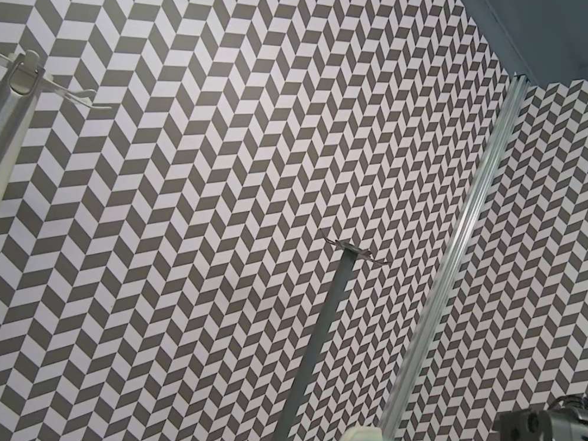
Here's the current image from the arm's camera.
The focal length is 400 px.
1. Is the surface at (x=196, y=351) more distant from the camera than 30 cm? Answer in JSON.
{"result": true}
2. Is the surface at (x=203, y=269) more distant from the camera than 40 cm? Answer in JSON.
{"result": true}
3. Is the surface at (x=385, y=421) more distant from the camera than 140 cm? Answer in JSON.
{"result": false}
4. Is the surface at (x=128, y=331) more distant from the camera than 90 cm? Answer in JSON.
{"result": false}
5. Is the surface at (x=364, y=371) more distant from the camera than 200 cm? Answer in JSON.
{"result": false}
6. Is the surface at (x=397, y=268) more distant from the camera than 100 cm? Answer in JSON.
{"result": false}
